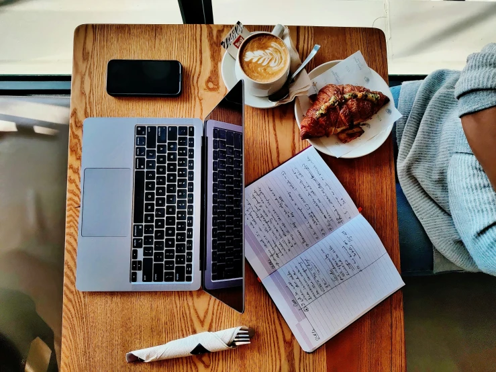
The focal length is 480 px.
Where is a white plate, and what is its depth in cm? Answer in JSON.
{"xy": [328, 140], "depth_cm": 82.3}
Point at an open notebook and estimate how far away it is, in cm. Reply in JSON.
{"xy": [315, 250], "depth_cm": 82.0}
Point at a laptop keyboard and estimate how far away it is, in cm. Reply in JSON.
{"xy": [162, 204], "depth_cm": 80.4}
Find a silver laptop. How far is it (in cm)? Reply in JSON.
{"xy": [164, 203], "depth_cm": 80.4}
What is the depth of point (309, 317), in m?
0.798
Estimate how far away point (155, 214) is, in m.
0.804
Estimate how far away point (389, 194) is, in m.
0.835
